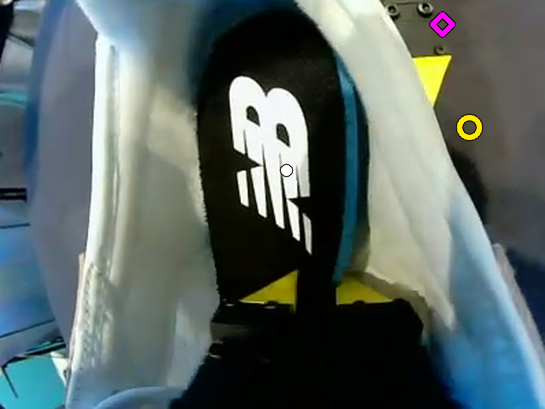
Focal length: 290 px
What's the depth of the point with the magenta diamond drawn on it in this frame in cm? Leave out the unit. 10.1
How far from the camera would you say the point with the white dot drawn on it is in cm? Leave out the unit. 9.8
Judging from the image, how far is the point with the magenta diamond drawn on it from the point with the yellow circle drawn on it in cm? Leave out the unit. 5.4
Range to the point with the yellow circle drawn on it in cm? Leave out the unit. 10.3
